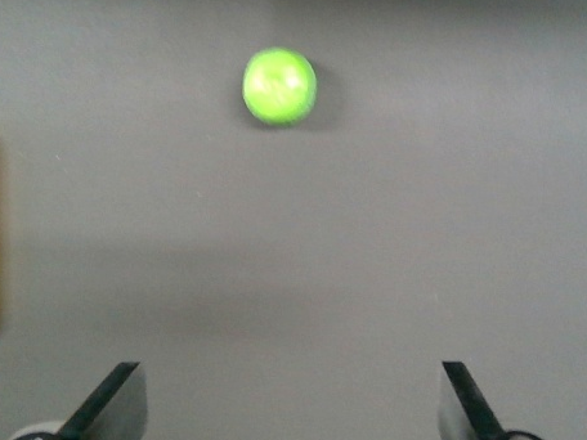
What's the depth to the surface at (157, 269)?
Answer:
57.4 cm
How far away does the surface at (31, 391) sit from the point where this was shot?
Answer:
61.5 cm
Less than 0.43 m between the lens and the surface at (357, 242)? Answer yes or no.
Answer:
No
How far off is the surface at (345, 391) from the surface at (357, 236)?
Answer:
18.7 cm
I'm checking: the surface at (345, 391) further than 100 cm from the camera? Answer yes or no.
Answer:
No
